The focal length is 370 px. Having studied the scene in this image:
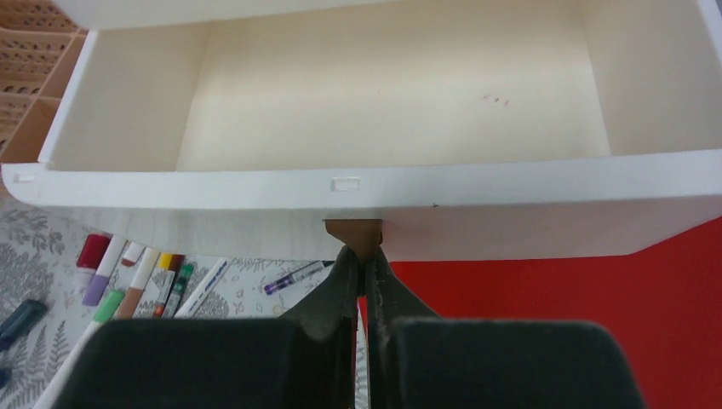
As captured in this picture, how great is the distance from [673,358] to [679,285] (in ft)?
0.17

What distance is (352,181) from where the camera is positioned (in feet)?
0.38

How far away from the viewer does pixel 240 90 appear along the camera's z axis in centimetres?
20.8

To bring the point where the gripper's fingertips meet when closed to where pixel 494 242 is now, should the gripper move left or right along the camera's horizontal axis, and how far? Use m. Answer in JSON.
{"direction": "right", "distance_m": 0.051}

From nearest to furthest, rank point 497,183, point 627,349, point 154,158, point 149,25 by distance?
point 497,183 < point 149,25 < point 154,158 < point 627,349

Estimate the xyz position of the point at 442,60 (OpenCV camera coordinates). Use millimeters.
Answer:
(42, -80, 199)

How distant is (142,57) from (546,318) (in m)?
0.31

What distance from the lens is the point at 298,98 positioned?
0.20 m

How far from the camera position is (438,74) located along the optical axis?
197 millimetres

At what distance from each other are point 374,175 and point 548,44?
0.476 ft

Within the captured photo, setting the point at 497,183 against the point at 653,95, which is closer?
the point at 497,183

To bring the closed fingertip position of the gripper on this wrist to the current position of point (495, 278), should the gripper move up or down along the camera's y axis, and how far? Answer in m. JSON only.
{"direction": "down", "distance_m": 0.038}

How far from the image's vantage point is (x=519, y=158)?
179mm

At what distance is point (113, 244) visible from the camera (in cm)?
37.0

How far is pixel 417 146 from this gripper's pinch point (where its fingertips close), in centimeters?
6.8

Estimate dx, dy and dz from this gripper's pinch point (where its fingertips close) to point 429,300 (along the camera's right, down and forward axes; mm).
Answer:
(54, 57, 154)

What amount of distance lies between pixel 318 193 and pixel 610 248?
12.2cm

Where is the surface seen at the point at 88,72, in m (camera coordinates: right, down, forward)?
(-0.115, -0.057, 0.152)

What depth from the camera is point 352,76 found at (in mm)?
203

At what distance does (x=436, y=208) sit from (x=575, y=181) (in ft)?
0.13

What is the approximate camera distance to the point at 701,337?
9.57 inches

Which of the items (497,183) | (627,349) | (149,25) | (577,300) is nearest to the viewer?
(497,183)

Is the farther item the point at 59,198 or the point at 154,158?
the point at 154,158

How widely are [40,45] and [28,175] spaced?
415 mm

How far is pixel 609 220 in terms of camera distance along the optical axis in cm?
11.9

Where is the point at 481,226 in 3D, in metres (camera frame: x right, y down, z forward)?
(0.040, 0.006, 0.126)

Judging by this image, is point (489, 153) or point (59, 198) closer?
point (59, 198)
